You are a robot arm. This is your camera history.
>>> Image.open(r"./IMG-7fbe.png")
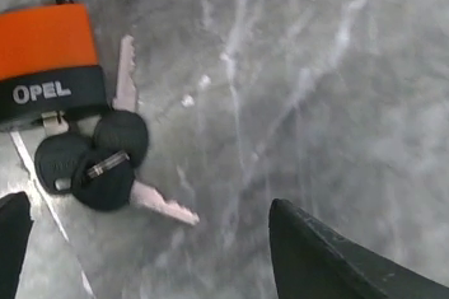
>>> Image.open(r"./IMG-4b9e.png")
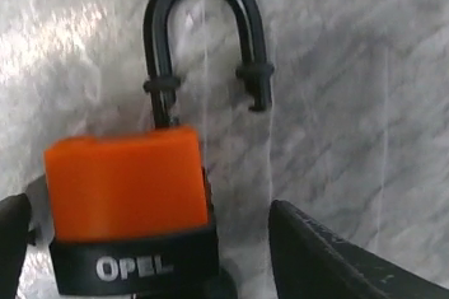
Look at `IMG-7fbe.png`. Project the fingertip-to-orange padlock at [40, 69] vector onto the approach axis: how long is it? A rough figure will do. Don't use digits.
six centimetres
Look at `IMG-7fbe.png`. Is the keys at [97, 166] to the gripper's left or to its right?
left
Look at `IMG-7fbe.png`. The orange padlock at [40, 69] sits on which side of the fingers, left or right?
left
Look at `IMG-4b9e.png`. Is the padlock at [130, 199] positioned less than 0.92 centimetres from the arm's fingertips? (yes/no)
no
